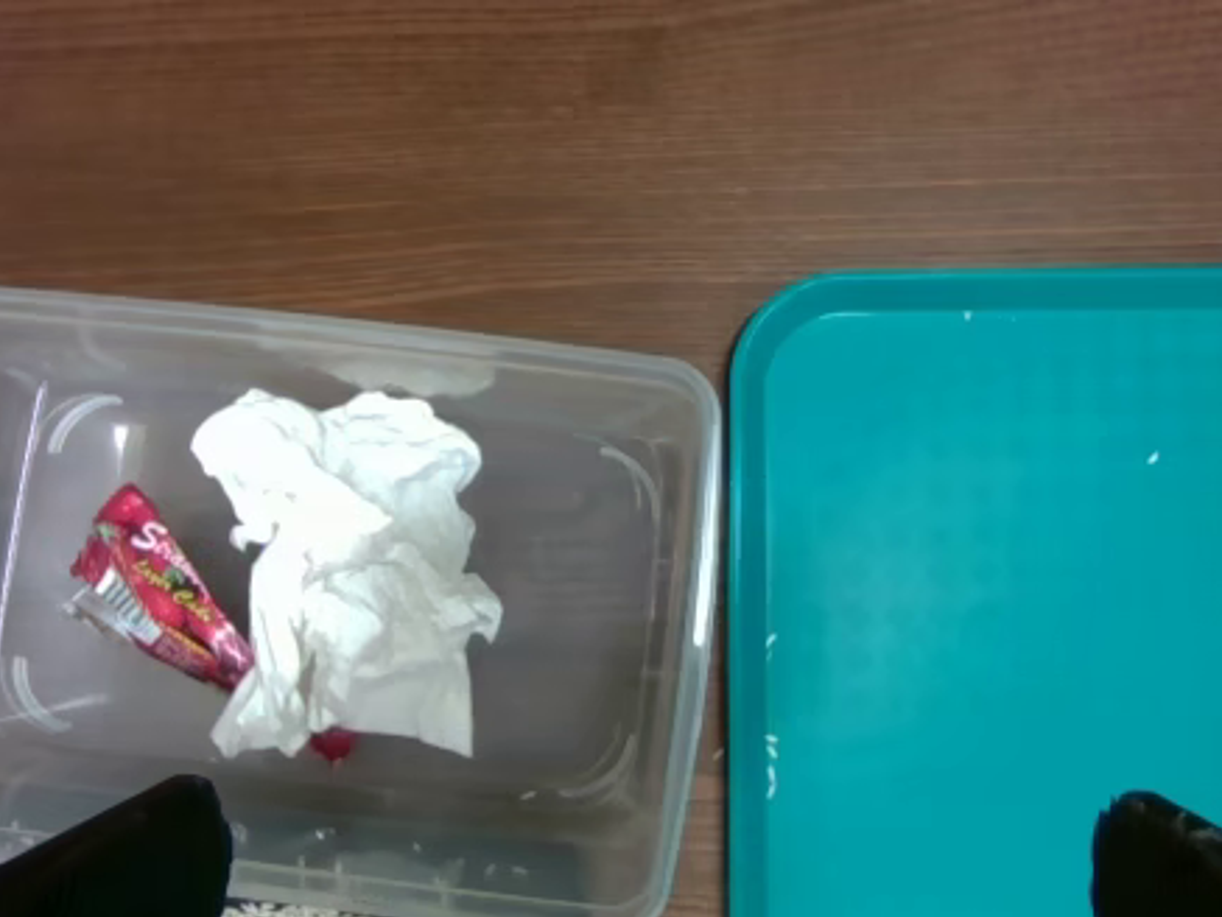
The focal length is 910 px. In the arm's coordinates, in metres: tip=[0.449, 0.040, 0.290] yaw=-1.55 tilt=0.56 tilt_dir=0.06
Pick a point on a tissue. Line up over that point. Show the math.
Tissue: pixel (342, 476)
Where the gripper would land: (678, 675)
Gap right in the image: about -0.131 m
Gap up in the image: about 0.070 m
Image right, in the arm's axes = (cos(yaw), sin(yaw)) = (cos(-1.55), sin(-1.55)) = (0.021, -1.000)
Image up, in the arm's axes = (-sin(yaw), cos(yaw)) = (1.000, 0.021)
Move = gap right * image right + gap up * image up = -0.131 * (0.021, -1.000) + 0.070 * (1.000, 0.021) = (0.067, 0.132) m
Goal = tip + move = (0.449, 0.040) + (0.067, 0.132) = (0.516, 0.172) m
Length of the move = sqrt(0.067^2 + 0.132^2) = 0.148 m
Lined up to begin with (within 0.02 m)? 0.148 >= 0.02, so no
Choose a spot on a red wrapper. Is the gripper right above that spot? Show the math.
Red wrapper: pixel (144, 599)
Where the gripper would land: (678, 675)
Gap right in the image: about -0.210 m
Gap up in the image: about 0.021 m
Image right, in the arm's axes = (cos(yaw), sin(yaw)) = (cos(-1.55), sin(-1.55)) = (0.021, -1.000)
Image up, in the arm's axes = (-sin(yaw), cos(yaw)) = (1.000, 0.021)
Move = gap right * image right + gap up * image up = -0.210 * (0.021, -1.000) + 0.021 * (1.000, 0.021) = (0.017, 0.210) m
Goal = tip + move = (0.449, 0.040) + (0.017, 0.210) = (0.466, 0.250) m
Length of the move = sqrt(0.017^2 + 0.210^2) = 0.211 m
Lined up (within 0.02 m)? 0.211 >= 0.02, so no
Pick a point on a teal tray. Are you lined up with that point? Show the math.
Teal tray: pixel (1114, 577)
Where the gripper would land: (678, 675)
Gap right in the image: about 0.182 m
Gap up in the image: about 0.034 m
Image right, in the arm's axes = (cos(yaw), sin(yaw)) = (cos(-1.55), sin(-1.55)) = (0.021, -1.000)
Image up, in the arm's axes = (-sin(yaw), cos(yaw)) = (1.000, 0.021)
Move = gap right * image right + gap up * image up = 0.182 * (0.021, -1.000) + 0.034 * (1.000, 0.021) = (0.038, -0.181) m
Goal = tip + move = (0.449, 0.040) + (0.038, -0.181) = (0.487, -0.141) m
Length of the move = sqrt(0.038^2 + (-0.181)^2) = 0.185 m
Lined up (within 0.02 m)? 0.185 >= 0.02, so no
